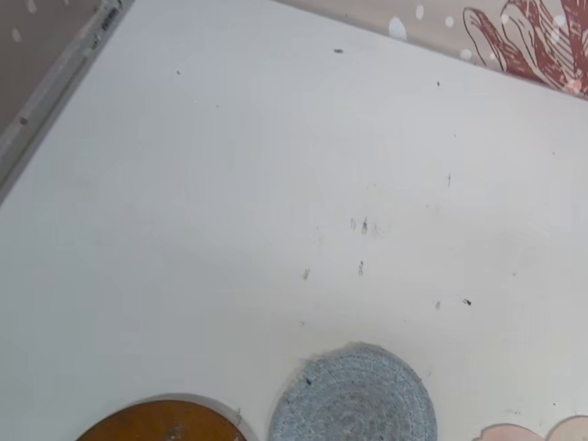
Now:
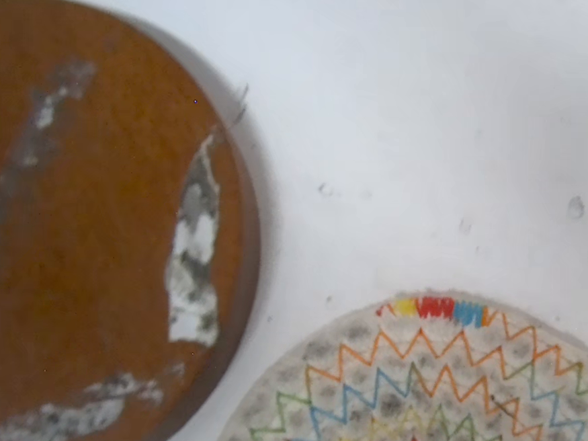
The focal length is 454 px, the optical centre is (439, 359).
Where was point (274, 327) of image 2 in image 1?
out of view
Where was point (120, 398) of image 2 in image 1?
out of view
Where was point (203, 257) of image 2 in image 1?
out of view
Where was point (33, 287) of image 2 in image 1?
out of view
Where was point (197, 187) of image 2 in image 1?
out of view
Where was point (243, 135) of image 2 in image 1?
[242, 429]
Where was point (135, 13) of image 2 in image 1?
[184, 392]
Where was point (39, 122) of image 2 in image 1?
out of view
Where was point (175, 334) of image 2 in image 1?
out of view
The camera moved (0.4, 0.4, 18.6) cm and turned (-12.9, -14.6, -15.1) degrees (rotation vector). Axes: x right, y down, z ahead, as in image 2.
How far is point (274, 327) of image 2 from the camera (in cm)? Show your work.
Match in image 1: out of view, so can't triangulate
Depth by eye ≈ 10.8 cm
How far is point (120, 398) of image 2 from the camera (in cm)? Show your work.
Match in image 1: out of view, so can't triangulate
Depth by eye ≈ 9.4 cm
